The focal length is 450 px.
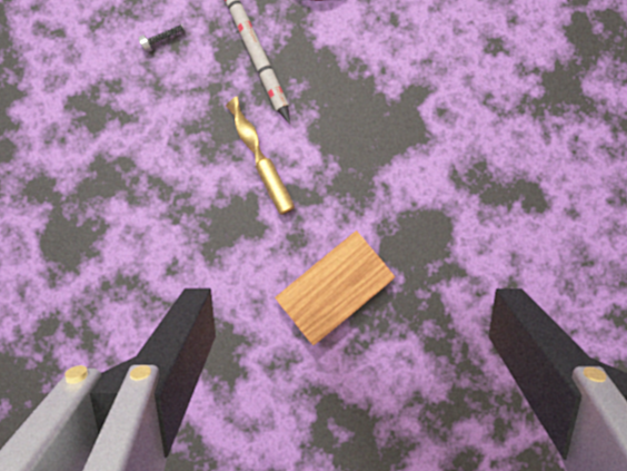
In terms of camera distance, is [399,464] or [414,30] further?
[414,30]

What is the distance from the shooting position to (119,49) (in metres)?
0.32

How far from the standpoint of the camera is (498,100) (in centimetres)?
32.5

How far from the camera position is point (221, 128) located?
0.32 m

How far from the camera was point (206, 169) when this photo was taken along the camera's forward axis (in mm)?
318

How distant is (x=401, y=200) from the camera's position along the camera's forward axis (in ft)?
1.05

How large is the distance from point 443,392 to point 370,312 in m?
0.07

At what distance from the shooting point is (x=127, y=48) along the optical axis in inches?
12.72

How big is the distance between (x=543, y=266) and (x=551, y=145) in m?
0.09

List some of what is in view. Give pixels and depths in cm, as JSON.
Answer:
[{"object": "block", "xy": [335, 287], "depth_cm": 29.3}, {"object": "bolt", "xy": [159, 37], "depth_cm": 31.6}, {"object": "pen", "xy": [256, 50], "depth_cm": 31.4}]

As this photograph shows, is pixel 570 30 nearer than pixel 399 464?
No

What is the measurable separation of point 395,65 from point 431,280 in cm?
15.9

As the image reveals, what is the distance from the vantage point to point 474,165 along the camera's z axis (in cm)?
32.2

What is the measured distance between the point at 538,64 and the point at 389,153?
13.2cm

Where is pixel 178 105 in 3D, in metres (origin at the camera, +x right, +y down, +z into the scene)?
(-0.098, -0.094, 0.321)

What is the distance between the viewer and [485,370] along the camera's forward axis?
1.025 feet

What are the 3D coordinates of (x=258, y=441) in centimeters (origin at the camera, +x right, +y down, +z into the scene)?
(-3.7, 14.0, 30.7)
